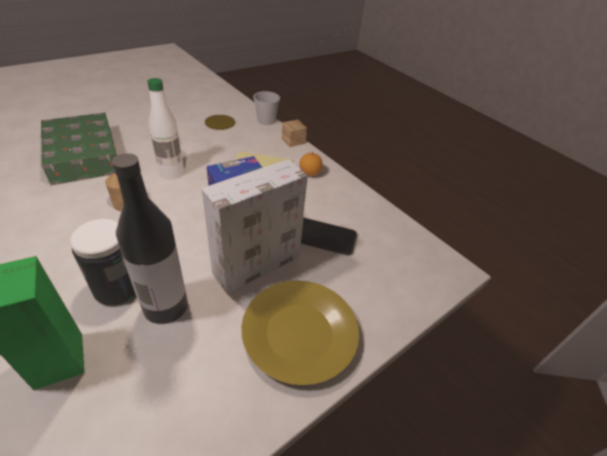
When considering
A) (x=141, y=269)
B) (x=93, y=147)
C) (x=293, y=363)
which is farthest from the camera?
(x=93, y=147)

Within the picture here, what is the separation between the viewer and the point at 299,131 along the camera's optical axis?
1.057 meters

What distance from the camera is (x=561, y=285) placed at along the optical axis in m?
1.964

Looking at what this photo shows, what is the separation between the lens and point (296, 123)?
1.079m

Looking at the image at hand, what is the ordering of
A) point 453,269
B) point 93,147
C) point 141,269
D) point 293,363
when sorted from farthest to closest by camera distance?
point 93,147, point 453,269, point 293,363, point 141,269

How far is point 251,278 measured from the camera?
0.714 meters

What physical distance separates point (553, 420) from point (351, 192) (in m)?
1.278

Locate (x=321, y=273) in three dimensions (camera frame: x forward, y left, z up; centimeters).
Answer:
(75.0, -3.7, -8.9)

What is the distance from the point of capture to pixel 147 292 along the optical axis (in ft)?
1.893

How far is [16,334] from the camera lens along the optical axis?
464 mm

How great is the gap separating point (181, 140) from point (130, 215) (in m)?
0.617

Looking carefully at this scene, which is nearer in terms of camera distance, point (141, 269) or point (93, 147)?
point (141, 269)

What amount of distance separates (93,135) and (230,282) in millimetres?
566

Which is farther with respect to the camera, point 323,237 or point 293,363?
point 323,237

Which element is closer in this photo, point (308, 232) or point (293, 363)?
point (293, 363)

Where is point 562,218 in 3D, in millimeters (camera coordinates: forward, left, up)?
(2383, -1631, 63)

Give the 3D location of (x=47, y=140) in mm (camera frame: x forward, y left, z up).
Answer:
(902, 608, 209)

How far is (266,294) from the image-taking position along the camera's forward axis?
0.679 metres

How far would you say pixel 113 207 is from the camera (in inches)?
32.88

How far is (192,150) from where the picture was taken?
40.30 inches

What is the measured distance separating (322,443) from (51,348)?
3.573 ft

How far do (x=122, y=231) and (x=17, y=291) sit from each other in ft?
0.434

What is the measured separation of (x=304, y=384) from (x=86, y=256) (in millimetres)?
378
